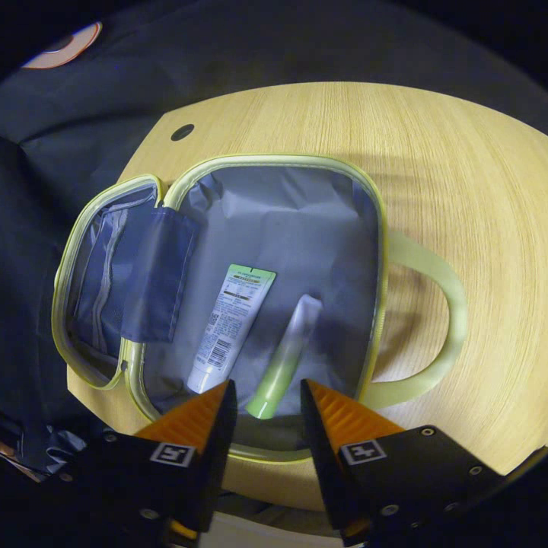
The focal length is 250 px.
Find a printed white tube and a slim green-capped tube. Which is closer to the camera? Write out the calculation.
Printed white tube: pixel (230, 326), depth ≈ 22.7 cm
Slim green-capped tube: pixel (287, 354), depth ≈ 20.0 cm
Compare the depths: 20.0 < 22.7
Closer to the camera: slim green-capped tube
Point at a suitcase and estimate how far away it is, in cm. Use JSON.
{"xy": [375, 228], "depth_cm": 17.0}
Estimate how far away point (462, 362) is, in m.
0.166
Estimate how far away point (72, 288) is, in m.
0.297
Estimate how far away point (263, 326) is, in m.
0.233
